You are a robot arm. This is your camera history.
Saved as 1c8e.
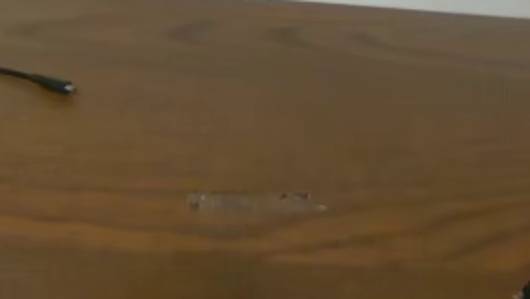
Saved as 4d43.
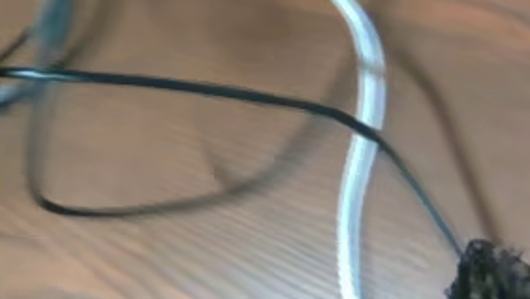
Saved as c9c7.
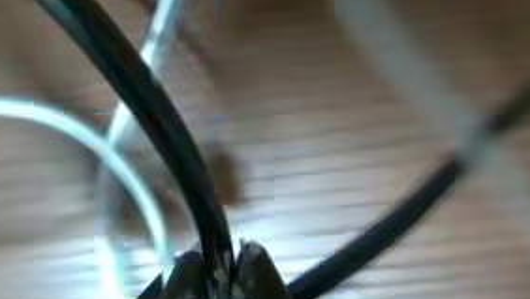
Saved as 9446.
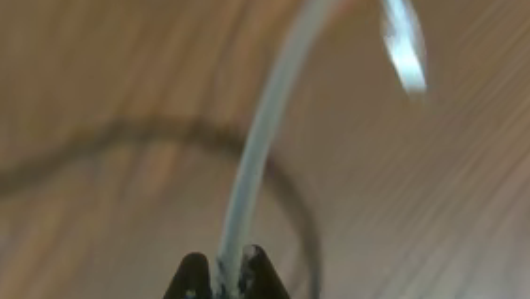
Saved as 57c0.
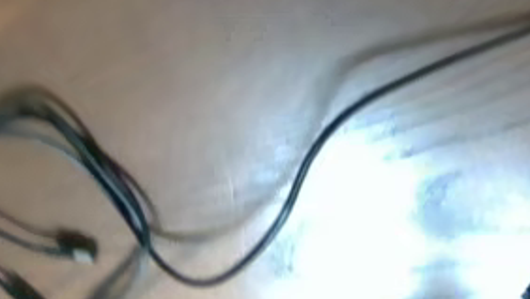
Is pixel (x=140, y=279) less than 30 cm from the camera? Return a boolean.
False
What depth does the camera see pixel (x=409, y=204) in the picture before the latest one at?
34 cm
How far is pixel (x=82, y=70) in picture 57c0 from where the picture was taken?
37 cm
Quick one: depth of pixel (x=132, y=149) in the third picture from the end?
16 cm
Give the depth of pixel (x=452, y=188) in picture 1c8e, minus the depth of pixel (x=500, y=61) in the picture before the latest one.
7 cm
